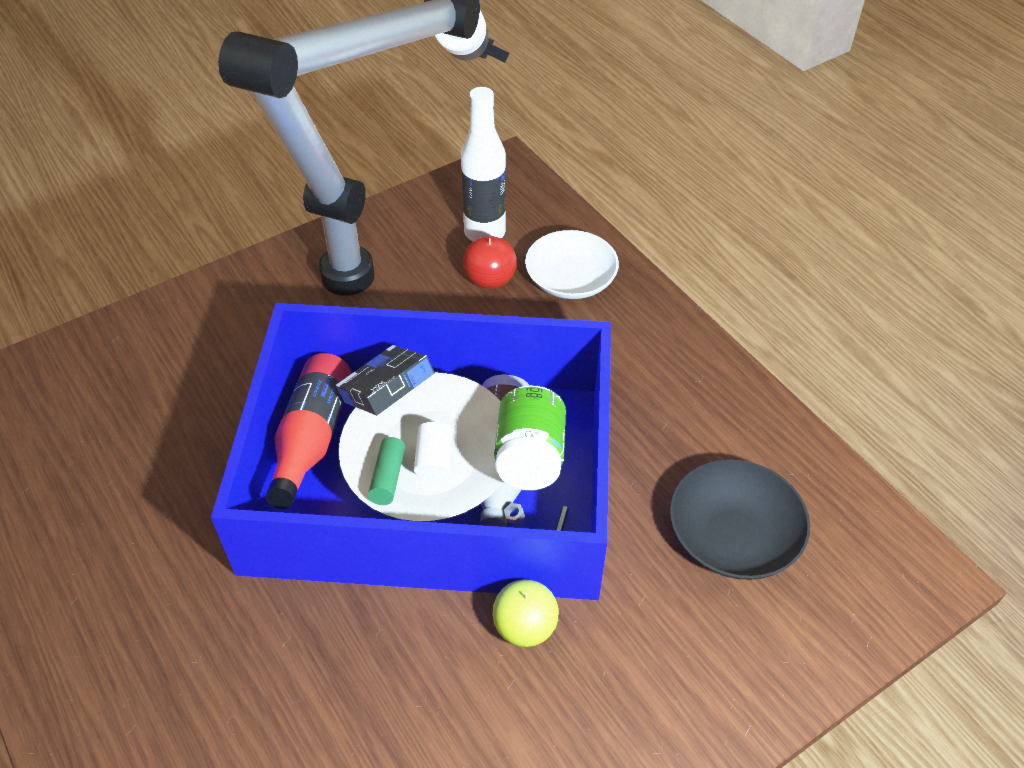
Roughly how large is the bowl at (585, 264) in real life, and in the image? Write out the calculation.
Actual size ≈ 12.6 cm
Edges: (526, 264), (618, 264)
Size in pixels = 618 - 526 = 92 px
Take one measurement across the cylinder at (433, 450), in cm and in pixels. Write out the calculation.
Actual size ≈ 6.0 cm
Edges: (431, 477), (436, 422)
Size in pixels = √((436 - 431)² + (477 - 422)²) = 55 px
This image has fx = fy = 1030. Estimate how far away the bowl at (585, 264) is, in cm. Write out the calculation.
Depth = focal length × actual size / size in pixels = 1030 × 12.6 / 92 = 141.1 cm
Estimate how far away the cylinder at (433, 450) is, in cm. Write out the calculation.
Depth = focal length × actual size / size in pixels = 1030 × 6.0 / 55 = 112.4 cm
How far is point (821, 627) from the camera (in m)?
1.099
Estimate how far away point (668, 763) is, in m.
1.008
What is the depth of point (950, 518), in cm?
203.6
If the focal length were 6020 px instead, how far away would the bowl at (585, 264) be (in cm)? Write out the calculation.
Depth = focal length × actual size / size in pixels = 6020 × 12.6 / 92 = 824.5 cm
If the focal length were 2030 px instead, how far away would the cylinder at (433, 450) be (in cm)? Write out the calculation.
Depth = focal length × actual size / size in pixels = 2030 × 6.0 / 55 = 221.5 cm
